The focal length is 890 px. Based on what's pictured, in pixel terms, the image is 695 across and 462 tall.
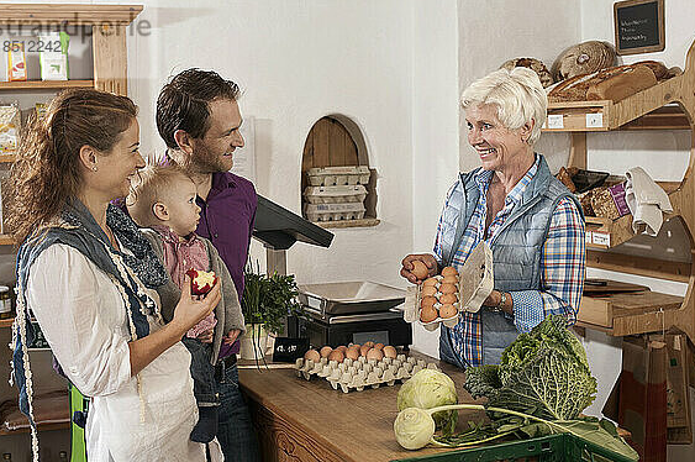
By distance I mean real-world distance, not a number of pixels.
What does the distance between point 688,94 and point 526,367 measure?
6.65 ft

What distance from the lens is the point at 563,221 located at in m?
2.52

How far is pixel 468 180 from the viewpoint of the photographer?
2759 millimetres

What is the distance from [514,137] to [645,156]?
5.14ft

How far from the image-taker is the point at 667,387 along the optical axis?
3482 millimetres

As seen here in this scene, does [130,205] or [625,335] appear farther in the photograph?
[625,335]

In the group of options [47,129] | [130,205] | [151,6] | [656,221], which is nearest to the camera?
[47,129]

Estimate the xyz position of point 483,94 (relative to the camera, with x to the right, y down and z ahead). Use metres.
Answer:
(0.40, -0.40, 2.60)

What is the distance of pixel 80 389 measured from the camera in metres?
1.93

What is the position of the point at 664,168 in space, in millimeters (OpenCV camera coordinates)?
(1362, -268, 3820)

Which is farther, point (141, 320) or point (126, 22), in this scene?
point (126, 22)

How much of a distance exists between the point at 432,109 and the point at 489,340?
6.73ft

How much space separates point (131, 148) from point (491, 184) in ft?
3.92

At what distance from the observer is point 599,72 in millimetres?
3722

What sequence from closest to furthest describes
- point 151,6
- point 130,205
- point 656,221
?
point 130,205, point 656,221, point 151,6

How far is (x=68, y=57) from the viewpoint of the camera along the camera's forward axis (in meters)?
4.03

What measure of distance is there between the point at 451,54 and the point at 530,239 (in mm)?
1889

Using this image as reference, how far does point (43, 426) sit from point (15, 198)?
216 centimetres

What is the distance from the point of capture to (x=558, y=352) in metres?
1.96

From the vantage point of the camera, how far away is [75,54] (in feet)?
13.3

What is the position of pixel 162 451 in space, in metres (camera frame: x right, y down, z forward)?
(-0.43, 0.51, 2.04)

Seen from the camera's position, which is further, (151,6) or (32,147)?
(151,6)

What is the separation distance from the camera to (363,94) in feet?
14.8
